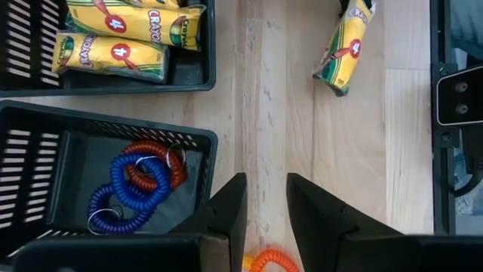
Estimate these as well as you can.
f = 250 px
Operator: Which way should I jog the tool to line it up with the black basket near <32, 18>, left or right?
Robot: left
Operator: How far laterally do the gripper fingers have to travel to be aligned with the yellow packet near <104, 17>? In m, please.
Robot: left 0.113 m
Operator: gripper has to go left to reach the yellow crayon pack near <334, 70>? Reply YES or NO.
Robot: NO
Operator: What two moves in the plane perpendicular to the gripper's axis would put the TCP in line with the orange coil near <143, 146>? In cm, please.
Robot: left 9.5 cm / down 2.2 cm
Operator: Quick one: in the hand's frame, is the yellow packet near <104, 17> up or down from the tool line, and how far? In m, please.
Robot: up 0.078 m
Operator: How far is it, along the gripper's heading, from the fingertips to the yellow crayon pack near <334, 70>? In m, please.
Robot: 0.110 m
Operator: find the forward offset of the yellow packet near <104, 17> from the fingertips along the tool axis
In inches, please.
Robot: 4.0 in
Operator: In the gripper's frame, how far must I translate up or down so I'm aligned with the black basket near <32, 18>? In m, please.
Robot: up 0.079 m
